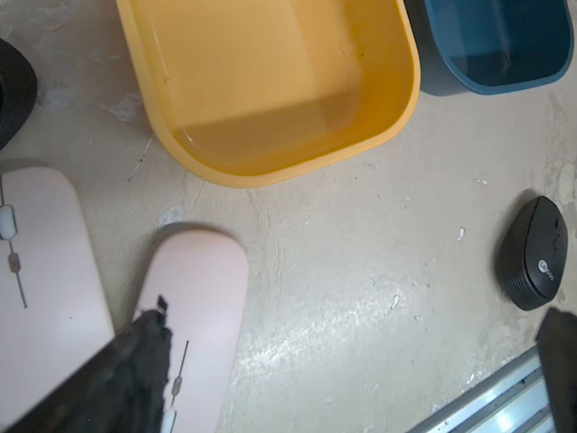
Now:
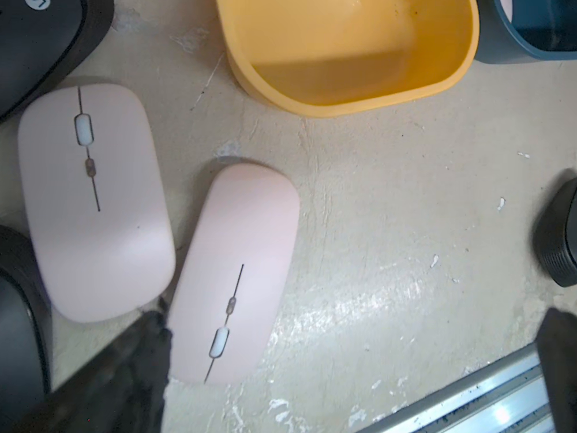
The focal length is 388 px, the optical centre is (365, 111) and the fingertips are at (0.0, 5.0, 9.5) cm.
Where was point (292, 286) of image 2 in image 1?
[247, 350]
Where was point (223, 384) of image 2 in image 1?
out of view
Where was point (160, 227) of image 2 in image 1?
[96, 313]
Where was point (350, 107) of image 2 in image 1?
[294, 169]
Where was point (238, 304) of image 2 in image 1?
[184, 383]
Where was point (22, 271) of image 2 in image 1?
out of view
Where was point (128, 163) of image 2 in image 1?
[57, 251]
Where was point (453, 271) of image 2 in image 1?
[415, 309]
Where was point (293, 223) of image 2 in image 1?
[242, 286]
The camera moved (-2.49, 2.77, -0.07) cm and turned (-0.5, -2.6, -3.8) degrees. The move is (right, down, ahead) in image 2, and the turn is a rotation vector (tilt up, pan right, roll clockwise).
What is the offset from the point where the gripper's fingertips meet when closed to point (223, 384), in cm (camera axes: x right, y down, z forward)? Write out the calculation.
Match in image 1: out of view, so can't triangulate
Depth by eye ≈ 21.1 cm
Right of the camera ≈ -7.7 cm
Down from the camera ≈ 13.9 cm
Offset = (right, down, depth) − fingertips = (-7.7, 13.9, 21.1) − (0.0, 5.0, 9.5) = (-7.7, 8.9, 11.6) cm
Is that point where the fingertips would close? no
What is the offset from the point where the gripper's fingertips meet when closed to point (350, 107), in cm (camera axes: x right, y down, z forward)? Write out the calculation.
Match in image 1: (294, 169)
Lens distortion: small
With the camera's turn undone = (294, 169) rotated by (0.5, 2.6, 3.8) degrees = (309, 161)
Disparity in y = 161 − 107 = 54 px
Pixels from centre = 161 − 111 = 50 px
Depth = (focal length × move down − pixels from centre × move ahead) / disparity = (388 × 2.77 − 50 × (-0.07)) / 54 = (1074.76 − (-3.5)) / 54 = 1078.26 / 54 = 20.0 cm
Right of the camera = (x − centre x) × depth / focal length = (350 − 365) × 20.0 / 388 = -0.8 cm
Down from the camera = (y − centre y) × depth / focal length = (107 − 111) × 20.0 / 388 = -0.2 cm
Offset = (right, down, depth) − fingertips = (-0.8, -0.2, 20.0) − (0.0, 5.0, 9.5) = (-0.8, -5.2, 10.5) cm
Is that point where the fingertips would close? no
